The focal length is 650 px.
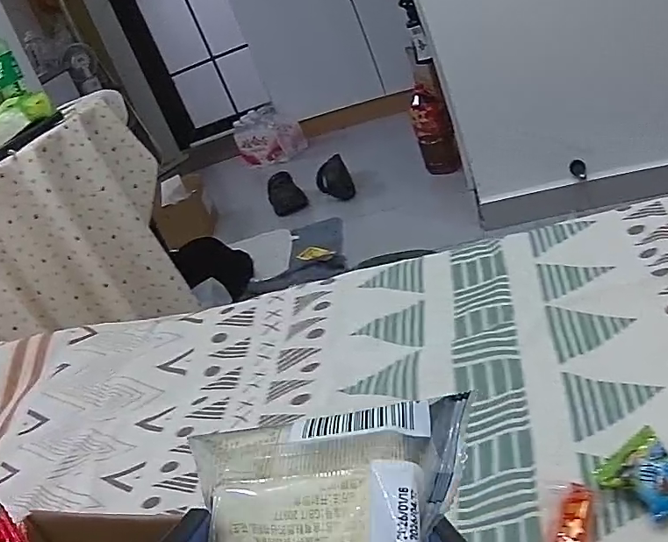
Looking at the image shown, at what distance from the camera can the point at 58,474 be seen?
591mm

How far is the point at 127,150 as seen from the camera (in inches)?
42.97

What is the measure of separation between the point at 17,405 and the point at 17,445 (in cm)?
9.0

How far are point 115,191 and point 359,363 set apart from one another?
62.1 cm

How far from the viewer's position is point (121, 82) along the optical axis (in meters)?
3.334

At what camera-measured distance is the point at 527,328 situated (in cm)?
53.1

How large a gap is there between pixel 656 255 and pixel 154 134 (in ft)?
10.849

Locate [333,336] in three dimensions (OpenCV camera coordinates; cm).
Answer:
(-0.1, 6.3, 62.9)

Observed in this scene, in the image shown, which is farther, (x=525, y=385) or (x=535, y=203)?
(x=535, y=203)

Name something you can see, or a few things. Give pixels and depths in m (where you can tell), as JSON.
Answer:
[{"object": "clear-wrapped pale cake", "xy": [311, 520]}, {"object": "orange candy", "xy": [572, 524], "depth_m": 0.328}]

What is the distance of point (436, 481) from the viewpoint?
0.124 metres

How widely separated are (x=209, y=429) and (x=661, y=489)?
39.7cm

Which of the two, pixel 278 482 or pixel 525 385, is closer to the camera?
pixel 278 482

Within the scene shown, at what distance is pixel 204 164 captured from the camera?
3.133 m

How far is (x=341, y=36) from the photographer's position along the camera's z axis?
265.8cm

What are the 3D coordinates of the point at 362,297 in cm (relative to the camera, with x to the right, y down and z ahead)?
(2.9, 2.7, 67.2)

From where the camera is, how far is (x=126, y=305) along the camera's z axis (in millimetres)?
1006

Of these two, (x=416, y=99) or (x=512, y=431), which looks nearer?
(x=512, y=431)
